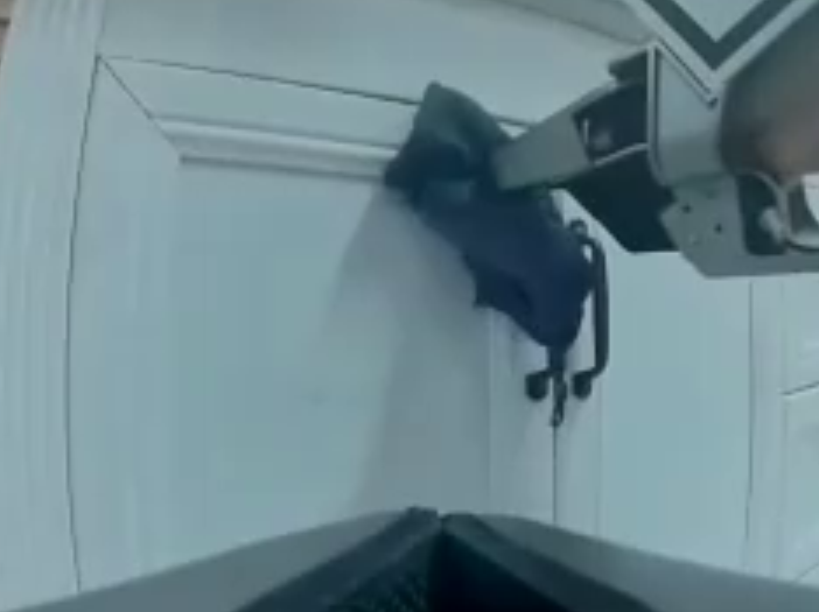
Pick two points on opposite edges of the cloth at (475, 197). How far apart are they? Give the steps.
Real size ≈ 15.3 cm
Endpoints: (416, 119), (577, 331)
Apparent size = √((577 − 416)² + (331 − 119)²) = 266 px
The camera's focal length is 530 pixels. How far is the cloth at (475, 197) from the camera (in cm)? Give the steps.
Distance from the camera = focal length × real size / apparent size = 530 × 15.3 / 266 = 30.5 cm
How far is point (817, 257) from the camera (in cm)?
19.4
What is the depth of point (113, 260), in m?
0.275
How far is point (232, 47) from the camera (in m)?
0.311
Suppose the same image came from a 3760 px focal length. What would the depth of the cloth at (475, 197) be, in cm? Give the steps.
Distance from the camera = focal length × real size / apparent size = 3760 × 15.3 / 266 = 216.3 cm
